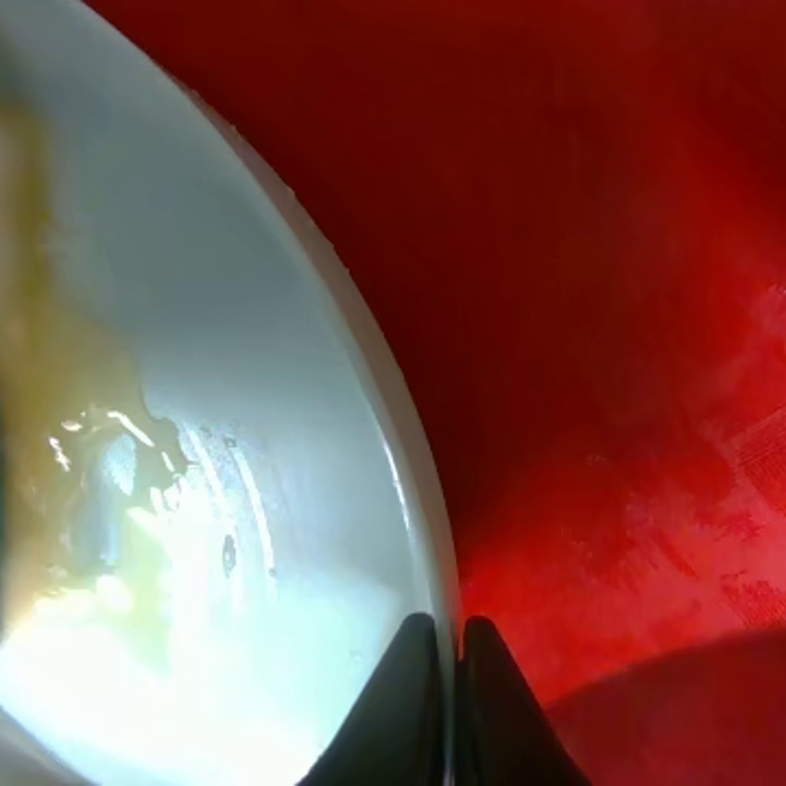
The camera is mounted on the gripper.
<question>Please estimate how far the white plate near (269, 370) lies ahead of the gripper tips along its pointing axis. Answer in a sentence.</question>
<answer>The forward offset of the white plate near (269, 370) from the gripper's fingertips along the gripper's axis is 1.2 inches.</answer>
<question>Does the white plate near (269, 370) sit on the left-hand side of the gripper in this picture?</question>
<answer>Yes.</answer>
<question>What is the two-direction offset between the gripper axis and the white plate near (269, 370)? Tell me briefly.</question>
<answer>You'd move 1.1 inches to the left and 1.1 inches up.</answer>
